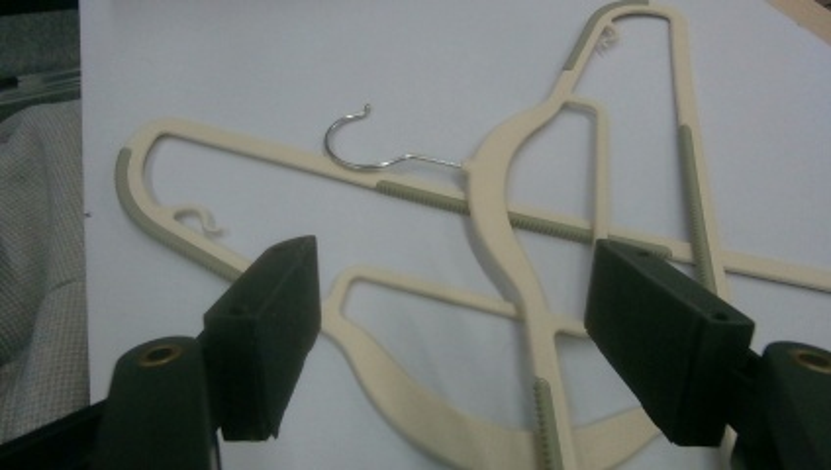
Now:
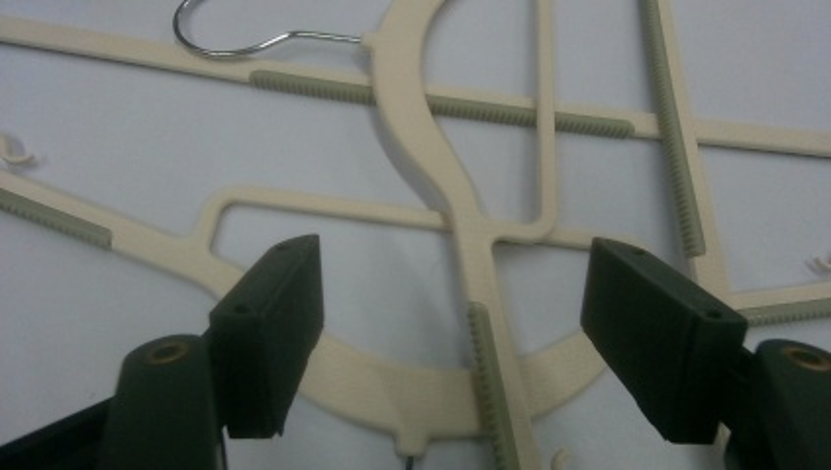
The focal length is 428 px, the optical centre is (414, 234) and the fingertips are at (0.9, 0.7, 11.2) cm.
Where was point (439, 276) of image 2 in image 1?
[510, 355]
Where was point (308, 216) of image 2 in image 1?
[413, 295]
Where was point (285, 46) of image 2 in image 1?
[404, 164]
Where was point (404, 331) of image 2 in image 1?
[482, 395]
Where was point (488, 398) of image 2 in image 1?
[548, 455]
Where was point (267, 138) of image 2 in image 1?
[386, 232]
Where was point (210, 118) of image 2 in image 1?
[345, 213]
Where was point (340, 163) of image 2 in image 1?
[439, 257]
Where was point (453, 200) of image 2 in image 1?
[525, 295]
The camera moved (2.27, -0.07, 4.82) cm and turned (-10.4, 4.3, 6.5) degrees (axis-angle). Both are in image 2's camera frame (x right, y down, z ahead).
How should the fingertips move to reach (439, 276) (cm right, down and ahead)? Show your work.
In image 1: (510, 355)
Lens distortion: small
Corrected for the turn = (510, 355) rotated by (10.4, -4.3, -6.5) degrees = (482, 264)
Parallax in x = 482 - 439 = 43 px
Pixels from centre = 482 - 414 = 68 px
Depth = (focal length * move right - pixels from centre * move ahead) / parallax = (428 * 2.27 - 68 * 4.82) / 43 = (971.56 - 327.76) / 43 = 643.8 / 43 = 15.0 cm
Right of the camera = (x - centre x) * depth / focal length = (439 - 414) * 15.0 / 428 = 0.9 cm
Down from the camera = (y - centre y) * depth / focal length = (276 - 234) * 15.0 / 428 = 1.5 cm
Offset = (right, down, depth) - fingertips = (0.9, 1.5, 15.0) - (0.9, 0.7, 11.2) = (0.0, 0.8, 3.8) cm
Between the fingers? no
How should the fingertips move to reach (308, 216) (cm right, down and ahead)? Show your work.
In image 1: (413, 295)
Lens distortion: small
Corrected for the turn = (413, 295) rotated by (10.4, -4.3, -6.5) degrees = (383, 219)
Parallax in x = 383 - 308 = 75 px
Pixels from centre = 383 - 414 = -31 px
Depth = (focal length * move right - pixels from centre * move ahead) / parallax = (428 * 2.27 - (-31) * 4.82) / 75 = (971.56 - (-149.42)) / 75 = 1120.98 / 75 = 14.9 cm
Right of the camera = (x - centre x) * depth / focal length = (308 - 414) * 14.9 / 428 = -3.7 cm
Down from the camera = (y - centre y) * depth / focal length = (216 - 234) * 14.9 / 428 = -0.6 cm
Offset = (right, down, depth) - fingertips = (-3.7, -0.6, 14.9) - (0.9, 0.7, 11.2) = (-4.6, -1.3, 3.7) cm
Between the fingers? no
